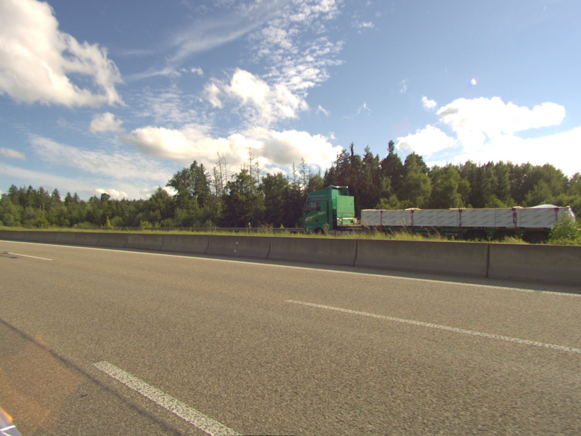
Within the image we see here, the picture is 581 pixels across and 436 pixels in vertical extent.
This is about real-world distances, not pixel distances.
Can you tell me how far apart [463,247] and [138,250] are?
1514 cm

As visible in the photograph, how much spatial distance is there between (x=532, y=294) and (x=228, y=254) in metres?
10.1

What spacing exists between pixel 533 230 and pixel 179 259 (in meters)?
16.6

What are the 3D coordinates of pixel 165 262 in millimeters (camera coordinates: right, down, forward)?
(-4495, 1541, 12701)

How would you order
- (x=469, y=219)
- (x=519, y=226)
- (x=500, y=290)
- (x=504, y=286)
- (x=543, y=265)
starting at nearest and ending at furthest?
(x=500, y=290) < (x=504, y=286) < (x=543, y=265) < (x=519, y=226) < (x=469, y=219)

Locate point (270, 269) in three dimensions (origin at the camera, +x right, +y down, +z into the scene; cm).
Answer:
(-60, 148, 1064)

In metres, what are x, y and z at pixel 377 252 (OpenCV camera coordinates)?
(2.55, 0.99, 10.86)

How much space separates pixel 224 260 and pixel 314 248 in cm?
342

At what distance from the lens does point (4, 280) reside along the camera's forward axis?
355 inches

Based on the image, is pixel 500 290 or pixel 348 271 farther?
pixel 348 271

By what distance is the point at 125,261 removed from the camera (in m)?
13.2

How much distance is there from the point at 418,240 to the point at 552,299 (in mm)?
4009

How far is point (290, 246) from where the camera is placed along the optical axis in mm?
12777

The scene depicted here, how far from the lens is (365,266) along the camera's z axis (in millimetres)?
10900

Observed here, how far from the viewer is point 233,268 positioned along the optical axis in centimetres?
1093

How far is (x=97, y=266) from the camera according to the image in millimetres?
11459

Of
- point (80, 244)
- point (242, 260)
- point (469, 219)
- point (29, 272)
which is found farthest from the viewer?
point (80, 244)

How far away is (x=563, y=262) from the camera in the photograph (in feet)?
27.1

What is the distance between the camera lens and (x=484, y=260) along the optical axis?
9184mm

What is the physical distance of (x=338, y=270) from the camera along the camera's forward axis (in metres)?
10.5

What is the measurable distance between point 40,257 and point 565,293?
17.8 m

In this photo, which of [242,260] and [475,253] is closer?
[475,253]

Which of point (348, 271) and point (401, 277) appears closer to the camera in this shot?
point (401, 277)
